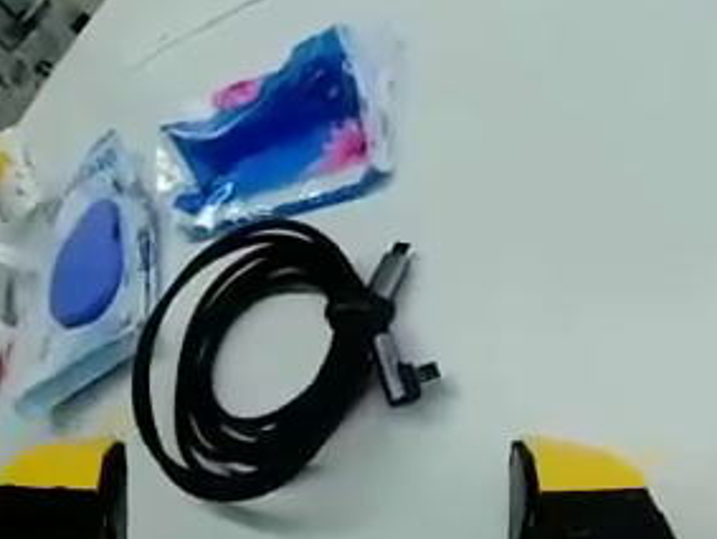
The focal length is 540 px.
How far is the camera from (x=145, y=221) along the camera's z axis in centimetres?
31.5

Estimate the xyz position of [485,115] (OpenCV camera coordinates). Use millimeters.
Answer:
(54, -63, 213)

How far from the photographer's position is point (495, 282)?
17.5 centimetres

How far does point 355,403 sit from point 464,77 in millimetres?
151

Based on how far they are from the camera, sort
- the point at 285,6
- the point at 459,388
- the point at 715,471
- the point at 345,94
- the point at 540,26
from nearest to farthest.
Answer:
1. the point at 715,471
2. the point at 459,388
3. the point at 540,26
4. the point at 345,94
5. the point at 285,6

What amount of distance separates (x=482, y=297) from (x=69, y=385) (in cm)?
22.5

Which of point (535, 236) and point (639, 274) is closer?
point (639, 274)

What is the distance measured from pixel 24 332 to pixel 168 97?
0.232m

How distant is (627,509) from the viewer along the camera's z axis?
0.078 metres

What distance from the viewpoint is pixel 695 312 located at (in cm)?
13.2

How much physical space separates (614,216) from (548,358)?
0.051m

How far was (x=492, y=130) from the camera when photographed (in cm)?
20.7

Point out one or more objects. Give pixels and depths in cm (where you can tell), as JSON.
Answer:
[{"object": "blue-and-pink packet", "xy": [285, 122], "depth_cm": 26.1}, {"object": "white-and-blue packet", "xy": [77, 277], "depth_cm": 32.0}, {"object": "coiled black cable", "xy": [267, 363]}]

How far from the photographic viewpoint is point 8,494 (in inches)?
2.99

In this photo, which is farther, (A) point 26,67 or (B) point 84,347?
(A) point 26,67

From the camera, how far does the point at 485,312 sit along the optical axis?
0.172 m

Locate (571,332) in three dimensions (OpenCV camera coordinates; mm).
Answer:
(64, 20, 152)

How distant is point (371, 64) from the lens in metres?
0.267
